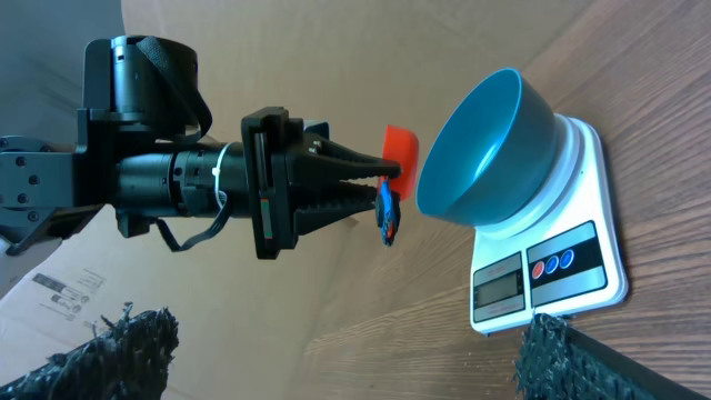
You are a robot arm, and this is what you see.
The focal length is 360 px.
For the point at (x=172, y=141) versus the point at (x=211, y=18), closer to the camera is the point at (x=172, y=141).
The camera sees the point at (x=121, y=333) at a depth of 7.5 cm.
The range from the camera to the point at (x=188, y=331) is 83.5 cm.
The straight-line distance between the point at (x=493, y=29) and the point at (x=121, y=333) is 61.8 cm.
Looking at the point at (x=493, y=29) and the point at (x=359, y=106), the camera sits closer to the point at (x=493, y=29).
